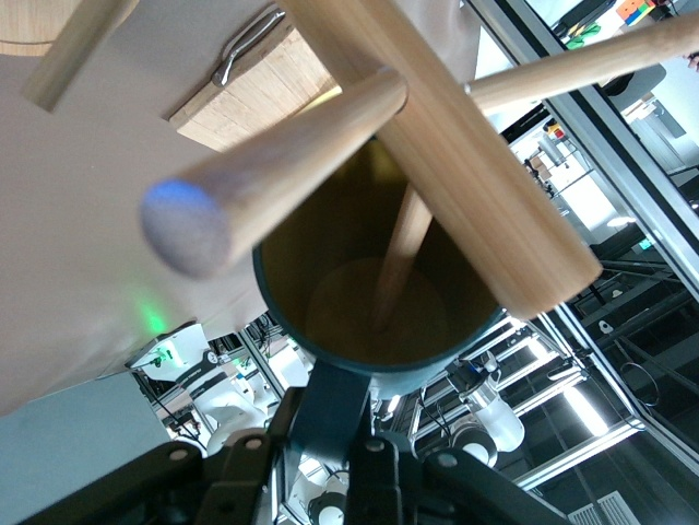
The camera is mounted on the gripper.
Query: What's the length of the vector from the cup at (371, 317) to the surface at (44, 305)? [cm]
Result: 60.9
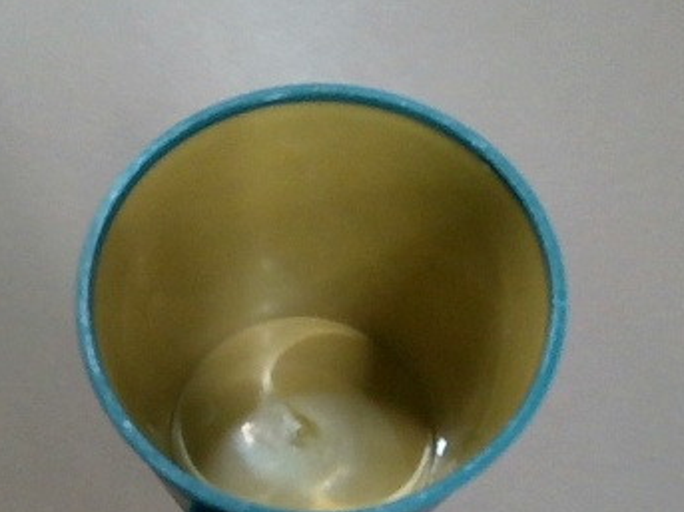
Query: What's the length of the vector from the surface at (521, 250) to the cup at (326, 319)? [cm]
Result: 7.1
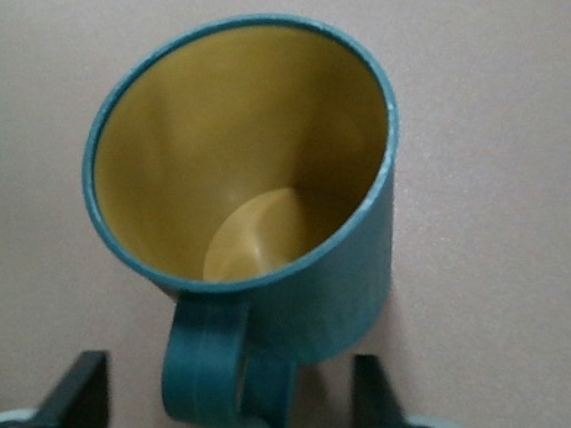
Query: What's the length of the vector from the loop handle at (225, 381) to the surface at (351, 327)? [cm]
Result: 6.8
